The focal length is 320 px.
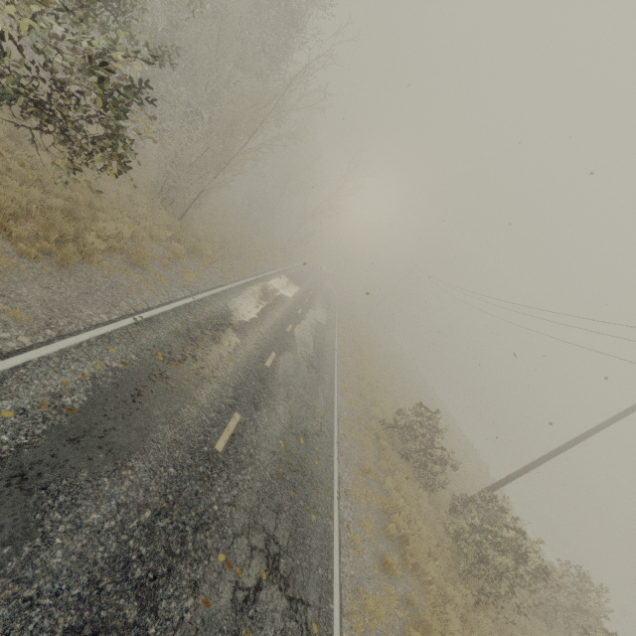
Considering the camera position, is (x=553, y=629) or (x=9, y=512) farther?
(x=553, y=629)

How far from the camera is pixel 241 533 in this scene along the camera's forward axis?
5707mm

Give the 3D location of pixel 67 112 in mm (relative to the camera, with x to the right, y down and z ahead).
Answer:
(-4876, -3988, 6180)

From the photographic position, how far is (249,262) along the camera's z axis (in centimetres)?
2319

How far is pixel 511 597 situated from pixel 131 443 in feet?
40.0

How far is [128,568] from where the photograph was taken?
4098mm

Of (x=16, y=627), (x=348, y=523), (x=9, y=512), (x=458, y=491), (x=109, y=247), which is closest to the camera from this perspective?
(x=16, y=627)

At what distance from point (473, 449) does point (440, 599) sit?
91.9 feet

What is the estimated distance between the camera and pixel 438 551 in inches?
426

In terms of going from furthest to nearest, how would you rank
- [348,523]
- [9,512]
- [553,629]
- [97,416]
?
[553,629], [348,523], [97,416], [9,512]

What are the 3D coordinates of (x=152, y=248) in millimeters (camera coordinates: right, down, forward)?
(-6634, -2769, 12750)

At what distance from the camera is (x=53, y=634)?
127 inches

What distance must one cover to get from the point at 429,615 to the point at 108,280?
40.2 ft

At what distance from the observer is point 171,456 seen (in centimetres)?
582

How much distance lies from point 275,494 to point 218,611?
264cm

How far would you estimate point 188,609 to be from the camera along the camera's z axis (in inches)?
167

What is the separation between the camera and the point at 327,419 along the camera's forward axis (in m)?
12.2

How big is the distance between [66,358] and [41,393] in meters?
0.98

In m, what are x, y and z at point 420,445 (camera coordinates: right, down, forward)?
(4.97, 6.17, 15.38)

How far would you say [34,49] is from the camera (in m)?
5.27

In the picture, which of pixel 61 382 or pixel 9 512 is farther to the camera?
pixel 61 382

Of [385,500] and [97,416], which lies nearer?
[97,416]

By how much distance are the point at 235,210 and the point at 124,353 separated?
32573mm
